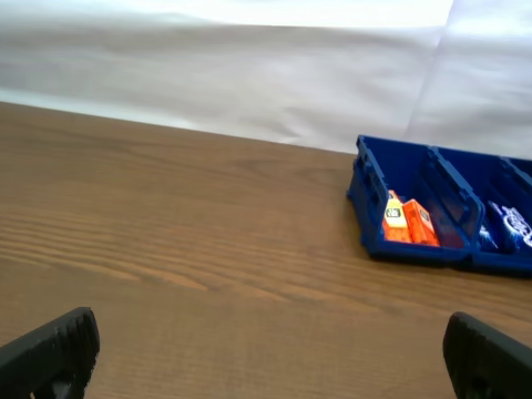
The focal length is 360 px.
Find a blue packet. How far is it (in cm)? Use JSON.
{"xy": [517, 238], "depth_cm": 37.1}
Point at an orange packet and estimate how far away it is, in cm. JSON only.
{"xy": [422, 233], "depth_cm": 38.7}
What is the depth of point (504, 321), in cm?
33.4
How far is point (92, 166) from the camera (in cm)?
47.3
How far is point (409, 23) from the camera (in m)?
0.495
